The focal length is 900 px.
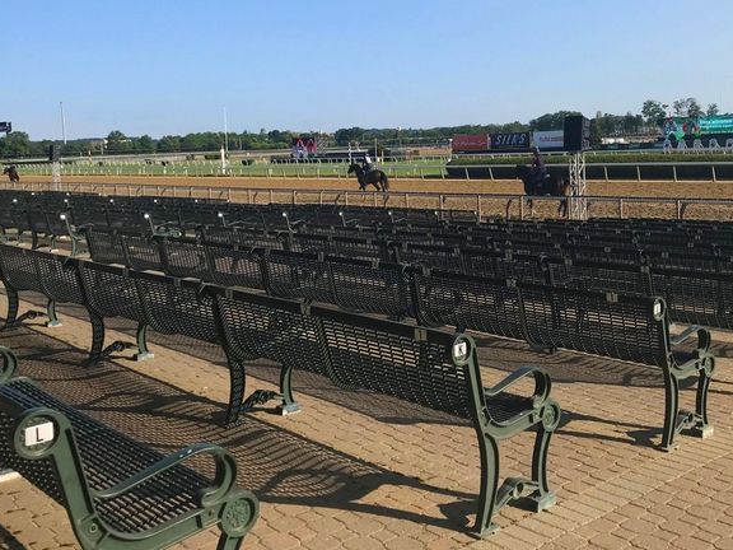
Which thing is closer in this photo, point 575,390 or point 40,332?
point 575,390

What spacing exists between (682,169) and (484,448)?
140 ft

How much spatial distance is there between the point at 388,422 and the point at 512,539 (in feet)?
6.43

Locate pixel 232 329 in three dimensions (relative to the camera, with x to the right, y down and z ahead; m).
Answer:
(-0.88, 0.36, 5.92)

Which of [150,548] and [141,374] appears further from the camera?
[141,374]

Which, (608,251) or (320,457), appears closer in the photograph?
(320,457)

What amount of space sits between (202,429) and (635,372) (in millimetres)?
3605

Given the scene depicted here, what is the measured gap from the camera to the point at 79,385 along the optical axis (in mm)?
6764

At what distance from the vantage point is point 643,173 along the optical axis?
43.7 meters

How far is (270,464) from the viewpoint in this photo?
519cm

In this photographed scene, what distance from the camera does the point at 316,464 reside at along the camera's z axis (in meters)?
5.21

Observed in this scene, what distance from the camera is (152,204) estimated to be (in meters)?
19.1

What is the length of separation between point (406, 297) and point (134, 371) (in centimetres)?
227

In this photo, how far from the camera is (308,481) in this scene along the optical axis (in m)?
4.95

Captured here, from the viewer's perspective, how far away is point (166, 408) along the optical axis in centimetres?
625

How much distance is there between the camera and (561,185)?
26816mm

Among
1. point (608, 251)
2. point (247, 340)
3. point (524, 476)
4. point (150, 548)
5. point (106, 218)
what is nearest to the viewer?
point (150, 548)

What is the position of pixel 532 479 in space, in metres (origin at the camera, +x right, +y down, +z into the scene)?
(0.85, 1.05, 4.57)

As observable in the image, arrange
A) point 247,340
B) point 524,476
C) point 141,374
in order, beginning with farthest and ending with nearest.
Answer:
point 141,374 → point 247,340 → point 524,476

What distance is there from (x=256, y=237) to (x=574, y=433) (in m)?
6.94

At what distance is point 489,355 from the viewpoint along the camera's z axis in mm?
8050

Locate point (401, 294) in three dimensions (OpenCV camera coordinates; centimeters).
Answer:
(29, 16, 744)

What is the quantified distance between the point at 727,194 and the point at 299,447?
89.4ft
